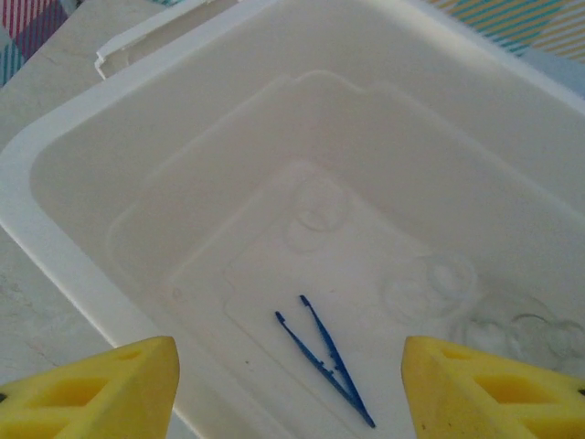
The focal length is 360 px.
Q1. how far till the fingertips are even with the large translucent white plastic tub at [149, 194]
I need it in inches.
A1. Roughly 4.8 inches ahead of the tips.

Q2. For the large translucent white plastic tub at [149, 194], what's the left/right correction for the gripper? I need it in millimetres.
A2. About 79 millimetres to the left, I think.

